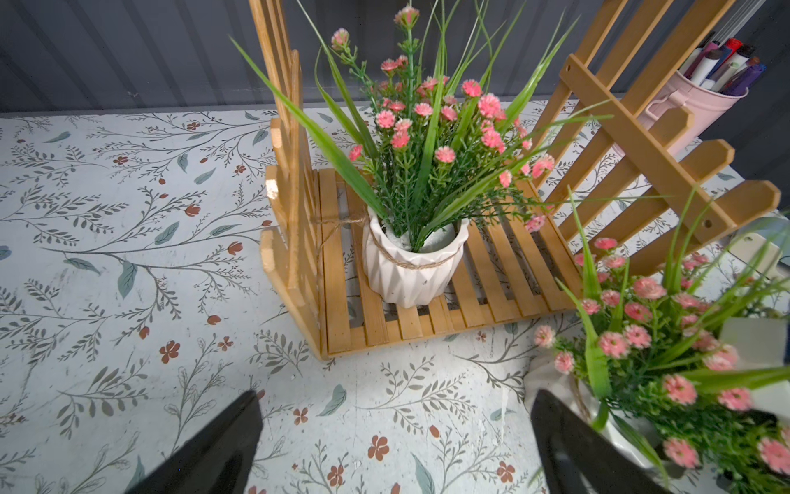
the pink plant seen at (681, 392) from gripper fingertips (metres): 0.147
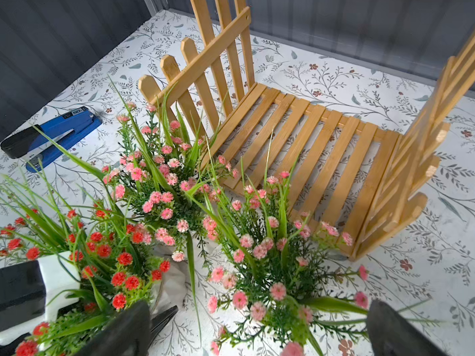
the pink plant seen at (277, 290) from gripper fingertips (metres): 0.052
